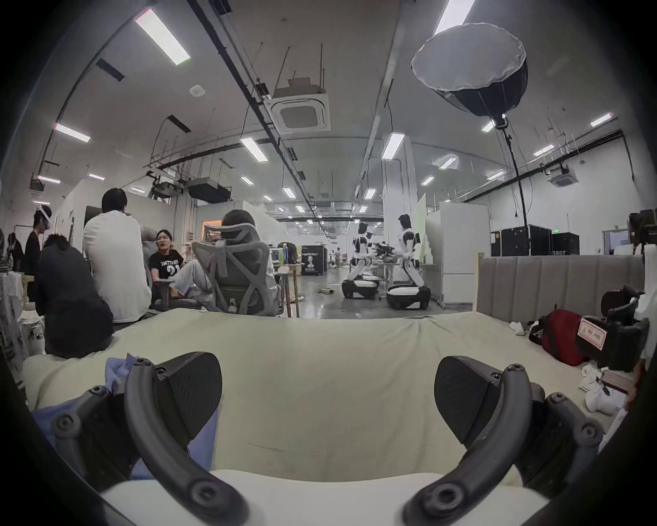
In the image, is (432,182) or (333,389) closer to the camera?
(333,389)

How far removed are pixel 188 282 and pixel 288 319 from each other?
3.723 ft

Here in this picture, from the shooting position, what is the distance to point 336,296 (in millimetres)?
4167

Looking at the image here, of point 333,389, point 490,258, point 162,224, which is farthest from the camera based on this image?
point 162,224

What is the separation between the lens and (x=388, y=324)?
36.92 inches

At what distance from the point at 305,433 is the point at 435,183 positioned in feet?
25.791

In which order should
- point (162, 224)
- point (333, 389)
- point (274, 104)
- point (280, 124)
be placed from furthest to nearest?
point (162, 224) > point (280, 124) > point (274, 104) > point (333, 389)

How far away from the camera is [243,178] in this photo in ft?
23.243

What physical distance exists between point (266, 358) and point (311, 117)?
3.599 meters

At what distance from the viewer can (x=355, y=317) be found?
273.4cm

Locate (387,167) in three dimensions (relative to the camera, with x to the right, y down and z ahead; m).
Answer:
(1.969, -3.210, 5.833)

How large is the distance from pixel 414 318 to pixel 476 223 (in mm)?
2832

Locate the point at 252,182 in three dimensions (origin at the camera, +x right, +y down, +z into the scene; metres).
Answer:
(-3.235, -3.435, 7.427)

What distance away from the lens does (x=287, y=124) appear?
2917 mm

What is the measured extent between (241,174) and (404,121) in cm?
638.7

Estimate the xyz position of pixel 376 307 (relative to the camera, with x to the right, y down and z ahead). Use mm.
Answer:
(796, 742, 3168)

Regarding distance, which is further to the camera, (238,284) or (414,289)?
(414,289)

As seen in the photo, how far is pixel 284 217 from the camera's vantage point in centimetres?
805.5

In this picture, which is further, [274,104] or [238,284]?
[274,104]

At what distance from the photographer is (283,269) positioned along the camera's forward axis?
152.0cm

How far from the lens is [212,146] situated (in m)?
5.120

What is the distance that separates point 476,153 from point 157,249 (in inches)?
362.54

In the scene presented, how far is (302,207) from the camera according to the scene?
8.101m
